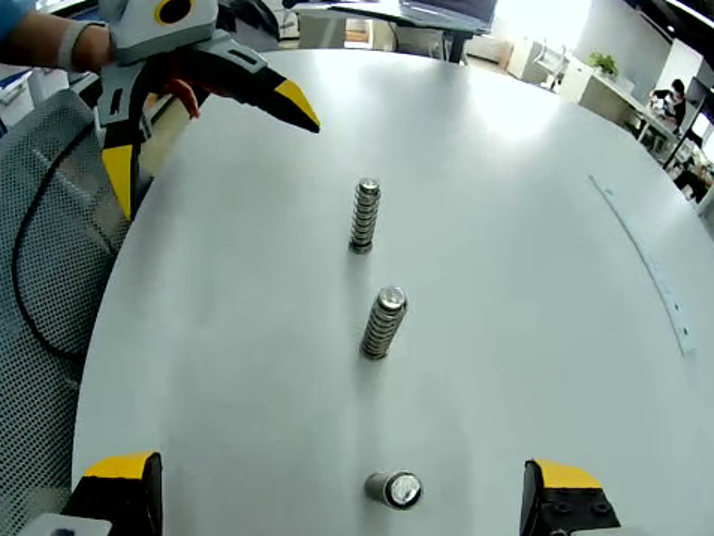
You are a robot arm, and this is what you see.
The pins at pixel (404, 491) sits 90 mm from the camera.
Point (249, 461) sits 138 mm from the camera.
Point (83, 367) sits 179 mm from the camera.
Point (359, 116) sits 371 mm from the camera.
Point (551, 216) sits 294 mm from the camera.
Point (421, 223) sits 257 mm from the camera.
